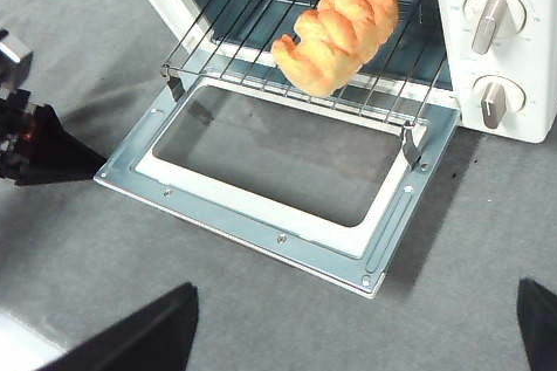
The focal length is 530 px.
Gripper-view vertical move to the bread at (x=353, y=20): Up.
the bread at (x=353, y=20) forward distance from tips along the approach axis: 29.6cm.
